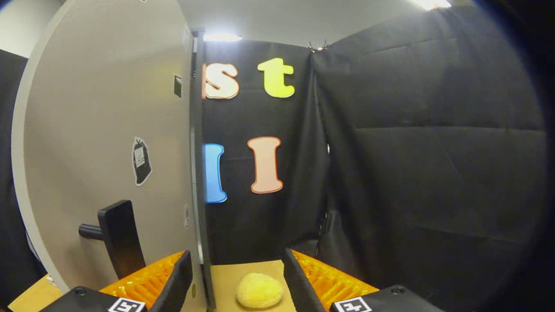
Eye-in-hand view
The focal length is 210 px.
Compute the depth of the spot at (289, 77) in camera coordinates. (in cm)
104.3 cm

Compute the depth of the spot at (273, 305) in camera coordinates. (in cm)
55.6 cm

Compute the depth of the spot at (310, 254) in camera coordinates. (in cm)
97.8 cm

